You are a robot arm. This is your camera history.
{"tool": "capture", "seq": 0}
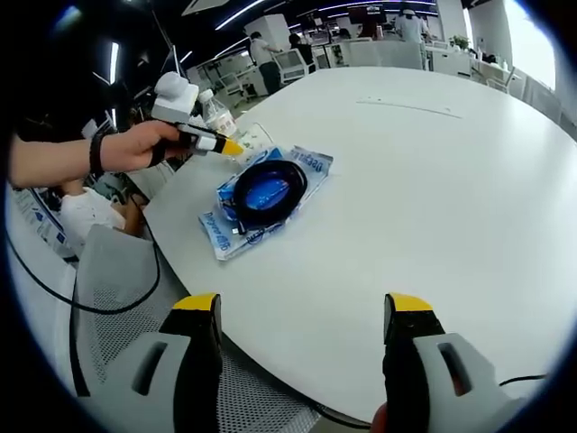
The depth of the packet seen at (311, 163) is 28.7 cm.
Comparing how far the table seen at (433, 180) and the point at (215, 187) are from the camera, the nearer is the table seen at (433, 180).
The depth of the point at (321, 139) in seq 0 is 35.9 cm.
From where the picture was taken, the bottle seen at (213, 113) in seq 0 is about 33.0 cm away.
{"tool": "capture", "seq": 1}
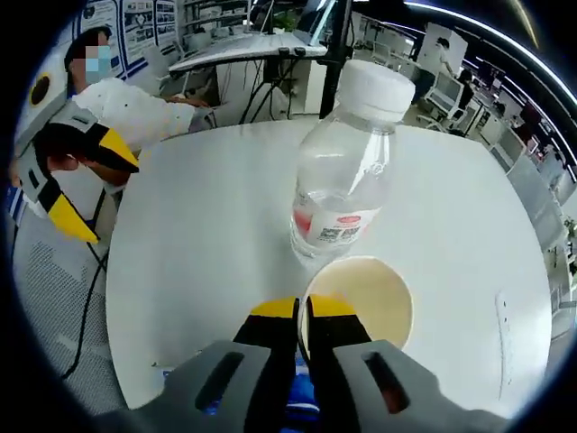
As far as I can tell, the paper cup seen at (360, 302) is 10.9 cm from the camera.
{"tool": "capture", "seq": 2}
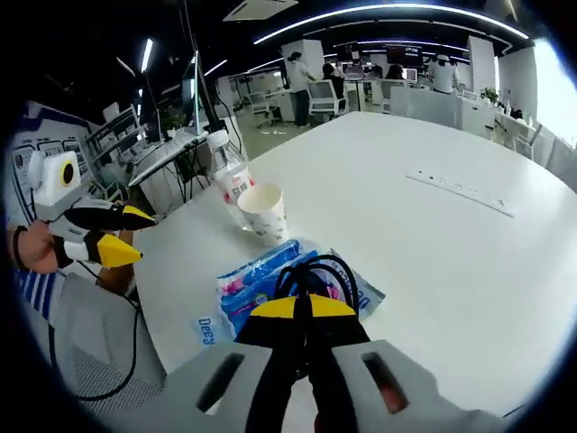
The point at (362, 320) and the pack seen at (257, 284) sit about 12.4 cm from each other.
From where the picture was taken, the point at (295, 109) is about 367.0 cm away.
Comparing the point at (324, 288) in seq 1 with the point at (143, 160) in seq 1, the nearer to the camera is the point at (324, 288) in seq 1.
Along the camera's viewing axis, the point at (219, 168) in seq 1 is 25.1 cm out.
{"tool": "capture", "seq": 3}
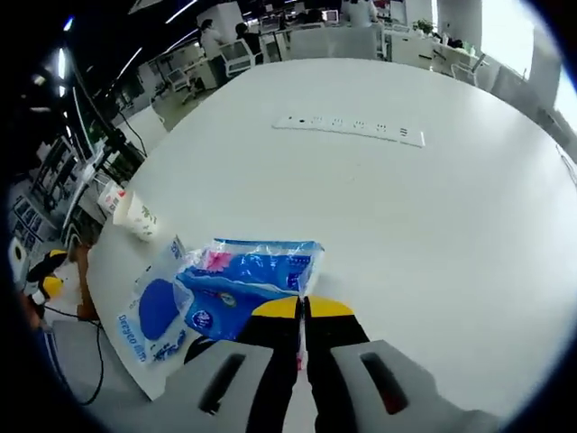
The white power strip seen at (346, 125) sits 32.1 cm from the camera.
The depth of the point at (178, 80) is 300.1 cm.
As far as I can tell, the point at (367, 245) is 19.9 cm from the camera.
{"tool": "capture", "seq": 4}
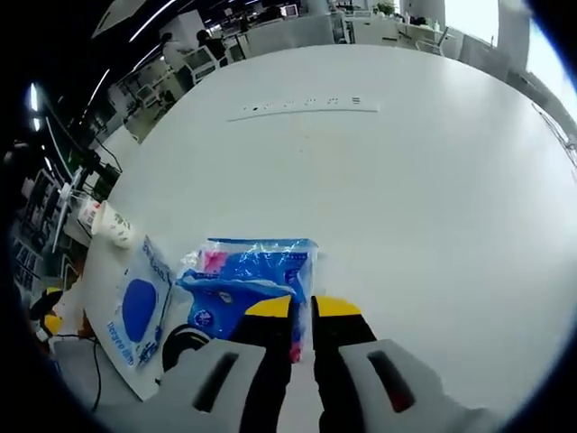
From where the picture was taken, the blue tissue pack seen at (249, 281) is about 13.7 cm away.
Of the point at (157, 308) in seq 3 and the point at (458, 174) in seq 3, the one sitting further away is the point at (458, 174) in seq 3.
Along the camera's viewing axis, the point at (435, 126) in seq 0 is 29.4 cm out.
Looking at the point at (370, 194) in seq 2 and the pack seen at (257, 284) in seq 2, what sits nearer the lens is the pack seen at (257, 284) in seq 2.
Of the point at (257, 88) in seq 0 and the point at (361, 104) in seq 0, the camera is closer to the point at (361, 104) in seq 0.
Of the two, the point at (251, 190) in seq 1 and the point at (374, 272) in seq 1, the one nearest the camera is the point at (374, 272) in seq 1.
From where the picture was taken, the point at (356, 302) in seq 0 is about 16.2 cm away.
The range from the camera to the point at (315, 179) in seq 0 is 27.5 cm.
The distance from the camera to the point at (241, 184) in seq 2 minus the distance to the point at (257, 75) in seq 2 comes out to -372.0 cm.
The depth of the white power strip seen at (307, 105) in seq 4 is 31.0 cm.
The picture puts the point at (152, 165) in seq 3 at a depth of 41.8 cm.
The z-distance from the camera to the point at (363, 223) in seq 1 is 11.0 cm.
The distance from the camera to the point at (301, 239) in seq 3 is 22.0 cm.
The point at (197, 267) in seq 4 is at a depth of 15.6 cm.
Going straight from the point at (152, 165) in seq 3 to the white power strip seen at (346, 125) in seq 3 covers 51.7 cm.
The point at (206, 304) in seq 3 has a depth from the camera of 13.8 cm.
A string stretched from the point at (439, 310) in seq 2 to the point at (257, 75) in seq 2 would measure 546.7 cm.
